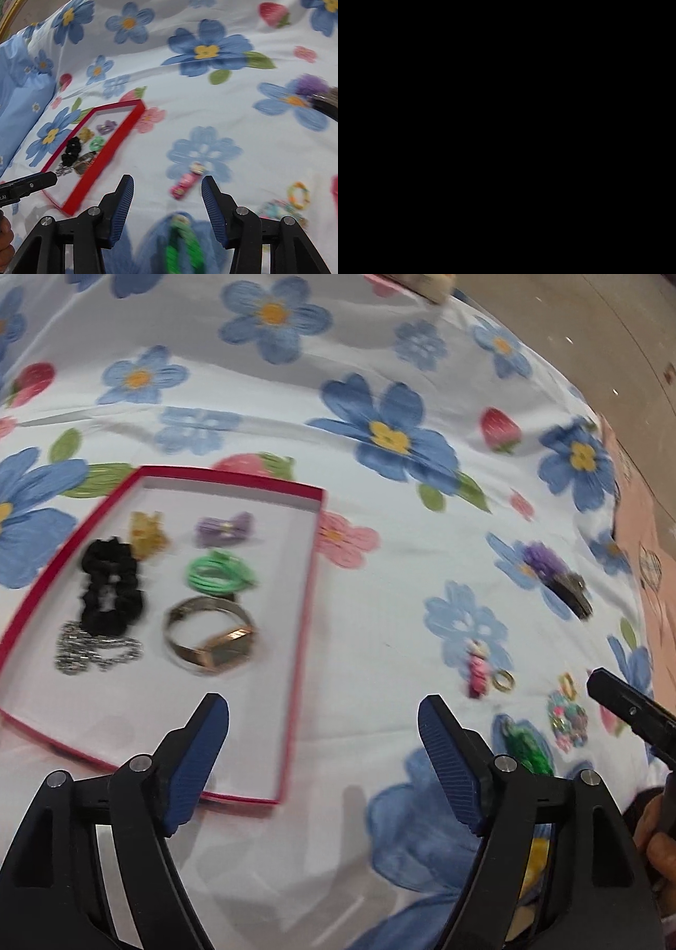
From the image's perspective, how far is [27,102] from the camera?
595mm

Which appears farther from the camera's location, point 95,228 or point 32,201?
point 32,201

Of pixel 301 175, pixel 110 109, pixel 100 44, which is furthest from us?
pixel 100 44

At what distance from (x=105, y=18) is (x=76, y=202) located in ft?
2.002

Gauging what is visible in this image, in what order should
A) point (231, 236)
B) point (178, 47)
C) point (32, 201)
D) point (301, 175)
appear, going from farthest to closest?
1. point (178, 47)
2. point (32, 201)
3. point (301, 175)
4. point (231, 236)

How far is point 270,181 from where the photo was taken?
0.176 meters

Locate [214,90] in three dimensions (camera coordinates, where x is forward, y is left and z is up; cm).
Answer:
(34.2, -9.7, 9.9)

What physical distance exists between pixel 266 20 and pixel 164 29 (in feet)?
1.152

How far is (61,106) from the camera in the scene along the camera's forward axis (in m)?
0.617

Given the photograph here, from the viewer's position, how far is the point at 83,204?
0.800 feet

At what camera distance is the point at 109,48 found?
22.10 inches

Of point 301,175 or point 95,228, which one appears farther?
point 301,175

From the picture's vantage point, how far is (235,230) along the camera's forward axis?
0.065 m

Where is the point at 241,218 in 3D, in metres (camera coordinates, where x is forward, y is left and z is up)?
(0.068, -0.034, -0.038)

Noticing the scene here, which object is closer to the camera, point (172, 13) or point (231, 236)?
point (231, 236)

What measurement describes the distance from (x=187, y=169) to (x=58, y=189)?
292 millimetres

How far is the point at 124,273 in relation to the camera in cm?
13.8

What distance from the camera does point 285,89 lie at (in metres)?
0.278

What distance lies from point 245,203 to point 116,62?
61.8 cm

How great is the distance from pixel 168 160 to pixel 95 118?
0.329 meters

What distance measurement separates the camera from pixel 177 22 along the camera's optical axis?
47.7 centimetres

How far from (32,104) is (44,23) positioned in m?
0.501

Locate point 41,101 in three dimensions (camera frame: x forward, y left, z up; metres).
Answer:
(0.652, 0.632, 0.175)
